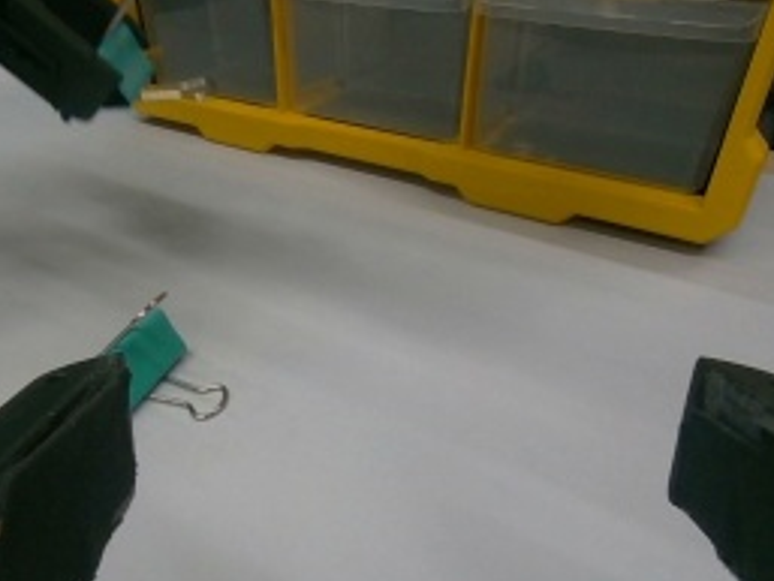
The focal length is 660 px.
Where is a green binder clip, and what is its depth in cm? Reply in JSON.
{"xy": [149, 341], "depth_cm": 24.0}
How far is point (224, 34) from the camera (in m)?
0.40
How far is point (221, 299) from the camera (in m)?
0.29
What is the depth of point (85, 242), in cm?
33.4
